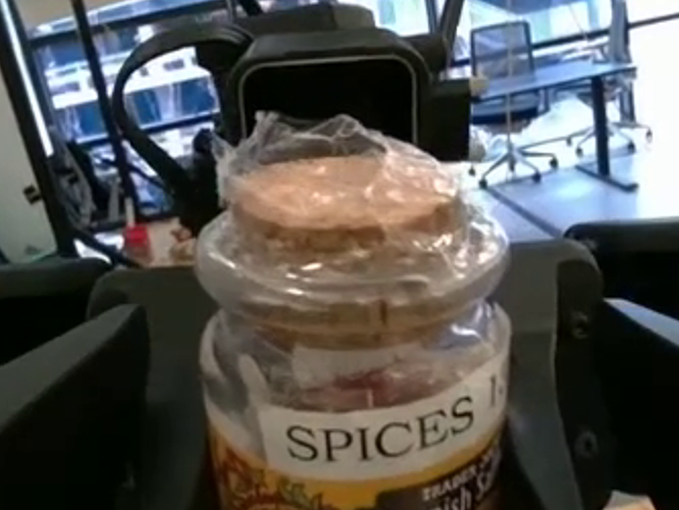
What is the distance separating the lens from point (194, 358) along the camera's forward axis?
0.357 ft

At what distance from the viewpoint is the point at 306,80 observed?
6.26 inches

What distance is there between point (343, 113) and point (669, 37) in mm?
3933

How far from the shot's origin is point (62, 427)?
0.078 meters

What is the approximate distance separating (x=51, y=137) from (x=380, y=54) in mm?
1679

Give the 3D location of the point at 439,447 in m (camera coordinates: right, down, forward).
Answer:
(0.011, 0.022, 0.077)

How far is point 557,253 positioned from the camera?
13.3 cm

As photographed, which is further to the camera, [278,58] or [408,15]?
[408,15]

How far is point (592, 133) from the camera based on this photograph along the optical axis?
11.896ft

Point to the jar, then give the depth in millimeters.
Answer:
(357, 396), 75 millimeters

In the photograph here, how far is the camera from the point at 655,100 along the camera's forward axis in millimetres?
3584

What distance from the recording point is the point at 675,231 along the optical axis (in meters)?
0.155

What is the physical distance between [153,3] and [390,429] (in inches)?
142.15

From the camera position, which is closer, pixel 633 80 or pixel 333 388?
pixel 333 388

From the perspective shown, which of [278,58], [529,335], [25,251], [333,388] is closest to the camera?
[333,388]

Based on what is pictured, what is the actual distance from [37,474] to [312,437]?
0.031m

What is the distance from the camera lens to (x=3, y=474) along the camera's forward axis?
0.218 feet

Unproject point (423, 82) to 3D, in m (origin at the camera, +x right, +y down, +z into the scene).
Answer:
(0.020, -0.042, 0.159)
